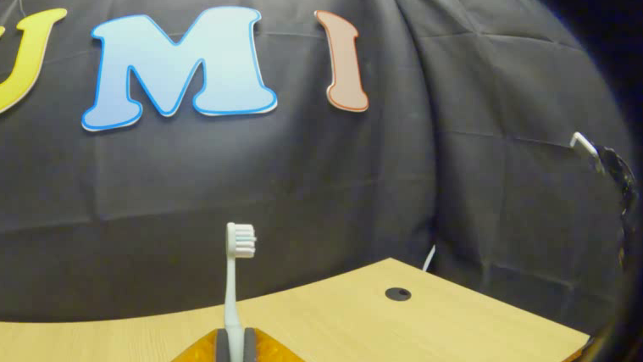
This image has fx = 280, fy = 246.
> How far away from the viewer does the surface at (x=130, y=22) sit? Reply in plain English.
In this image, the depth of the surface at (x=130, y=22) is roughly 391 mm.
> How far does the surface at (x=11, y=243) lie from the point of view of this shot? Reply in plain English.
The camera's distance to the surface at (x=11, y=243) comes out to 237 mm.
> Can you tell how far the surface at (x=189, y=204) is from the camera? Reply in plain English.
From the look of it, the surface at (x=189, y=204) is 488 mm from the camera.
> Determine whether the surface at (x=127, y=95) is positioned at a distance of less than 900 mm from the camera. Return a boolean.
True
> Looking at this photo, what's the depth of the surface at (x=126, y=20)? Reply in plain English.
Looking through the camera, the surface at (x=126, y=20) is about 385 mm away.
